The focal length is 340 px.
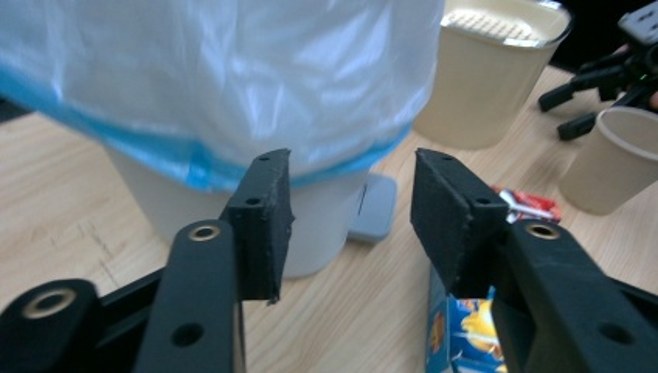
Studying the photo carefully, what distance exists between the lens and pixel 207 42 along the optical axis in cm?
11.3

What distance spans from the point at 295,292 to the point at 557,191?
294 mm

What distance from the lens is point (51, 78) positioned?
0.133 meters

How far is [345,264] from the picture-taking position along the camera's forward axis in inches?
11.02

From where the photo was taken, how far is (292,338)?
0.239 m

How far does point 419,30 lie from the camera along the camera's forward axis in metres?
0.151

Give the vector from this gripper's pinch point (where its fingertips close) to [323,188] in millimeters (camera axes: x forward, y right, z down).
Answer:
(74, -13, -1)

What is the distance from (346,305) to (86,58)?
0.716ft

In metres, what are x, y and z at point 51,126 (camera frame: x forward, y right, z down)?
(0.379, -0.314, -0.068)

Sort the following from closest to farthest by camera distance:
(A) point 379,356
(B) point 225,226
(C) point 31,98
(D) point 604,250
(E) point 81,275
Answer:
1. (B) point 225,226
2. (C) point 31,98
3. (A) point 379,356
4. (E) point 81,275
5. (D) point 604,250

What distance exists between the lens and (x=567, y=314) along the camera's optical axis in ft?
0.171

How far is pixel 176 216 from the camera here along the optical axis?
22.5cm

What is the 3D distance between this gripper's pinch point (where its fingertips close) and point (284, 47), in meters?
0.059

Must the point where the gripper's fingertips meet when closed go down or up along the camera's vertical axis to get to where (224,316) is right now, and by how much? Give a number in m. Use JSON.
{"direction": "down", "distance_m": 0.018}

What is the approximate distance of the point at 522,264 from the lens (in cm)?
6.6

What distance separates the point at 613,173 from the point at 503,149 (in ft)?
0.381

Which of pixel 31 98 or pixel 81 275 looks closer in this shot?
pixel 31 98

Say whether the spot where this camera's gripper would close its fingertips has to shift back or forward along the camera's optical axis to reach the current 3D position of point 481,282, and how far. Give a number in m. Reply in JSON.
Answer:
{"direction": "back", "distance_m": 0.028}

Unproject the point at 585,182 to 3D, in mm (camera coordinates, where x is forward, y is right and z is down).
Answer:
(319, 245, -4)

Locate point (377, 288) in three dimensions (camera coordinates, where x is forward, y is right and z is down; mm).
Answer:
(268, 39, 81)

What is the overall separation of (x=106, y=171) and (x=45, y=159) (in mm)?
70

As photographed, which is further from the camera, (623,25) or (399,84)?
(623,25)

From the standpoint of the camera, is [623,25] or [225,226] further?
[623,25]

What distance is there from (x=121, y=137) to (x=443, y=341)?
21.1 centimetres

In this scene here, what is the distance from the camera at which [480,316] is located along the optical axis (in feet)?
0.688

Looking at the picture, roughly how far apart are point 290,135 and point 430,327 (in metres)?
0.179

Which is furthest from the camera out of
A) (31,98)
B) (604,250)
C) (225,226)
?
(604,250)
